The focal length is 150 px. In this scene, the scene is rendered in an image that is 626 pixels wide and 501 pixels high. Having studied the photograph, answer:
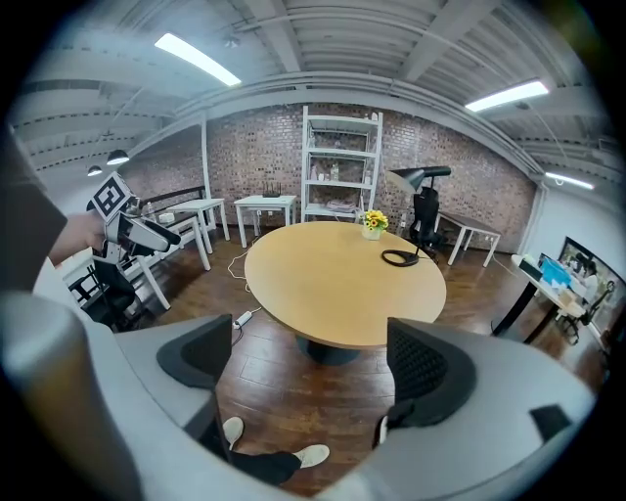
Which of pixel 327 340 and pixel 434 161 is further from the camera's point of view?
pixel 434 161

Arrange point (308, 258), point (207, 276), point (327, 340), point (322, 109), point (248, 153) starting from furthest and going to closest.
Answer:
1. point (248, 153)
2. point (322, 109)
3. point (207, 276)
4. point (308, 258)
5. point (327, 340)

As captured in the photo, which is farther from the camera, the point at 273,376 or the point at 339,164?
the point at 339,164

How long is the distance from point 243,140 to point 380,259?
3.169 m

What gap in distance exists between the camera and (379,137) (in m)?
1.602

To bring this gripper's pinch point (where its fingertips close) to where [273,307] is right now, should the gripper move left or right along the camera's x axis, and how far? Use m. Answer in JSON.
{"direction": "left", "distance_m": 0.113}

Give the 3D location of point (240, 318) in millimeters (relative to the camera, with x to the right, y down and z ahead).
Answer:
(-628, 646, 1166)

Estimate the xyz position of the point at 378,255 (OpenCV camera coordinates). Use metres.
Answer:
(0.367, 0.055, 0.765)

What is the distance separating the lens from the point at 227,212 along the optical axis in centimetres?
311.8

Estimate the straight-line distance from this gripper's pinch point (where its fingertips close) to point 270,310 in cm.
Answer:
37.9

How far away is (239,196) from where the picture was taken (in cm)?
291.3

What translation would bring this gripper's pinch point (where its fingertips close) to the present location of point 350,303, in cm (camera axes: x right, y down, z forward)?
(14.2, 14.3, 36.7)

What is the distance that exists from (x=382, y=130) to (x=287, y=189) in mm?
2054

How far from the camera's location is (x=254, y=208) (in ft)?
6.962

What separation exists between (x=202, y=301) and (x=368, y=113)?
11.838 ft

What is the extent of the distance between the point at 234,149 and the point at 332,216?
2413 millimetres

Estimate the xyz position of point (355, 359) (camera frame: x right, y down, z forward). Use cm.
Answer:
(33.5, 85.3, 92.4)

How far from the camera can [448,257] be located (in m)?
2.274

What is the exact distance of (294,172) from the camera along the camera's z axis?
256.9 centimetres

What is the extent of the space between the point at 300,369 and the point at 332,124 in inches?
112.07

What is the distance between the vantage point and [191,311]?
3.855ft

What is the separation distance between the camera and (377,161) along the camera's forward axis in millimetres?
1756

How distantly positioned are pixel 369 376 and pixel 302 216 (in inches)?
80.16

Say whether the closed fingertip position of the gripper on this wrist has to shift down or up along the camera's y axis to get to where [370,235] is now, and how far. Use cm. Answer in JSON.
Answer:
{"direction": "up", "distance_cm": 12.2}

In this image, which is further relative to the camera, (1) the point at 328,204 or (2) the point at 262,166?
(2) the point at 262,166

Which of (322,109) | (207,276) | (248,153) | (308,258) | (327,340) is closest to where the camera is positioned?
(327,340)

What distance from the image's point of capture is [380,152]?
7.267 ft
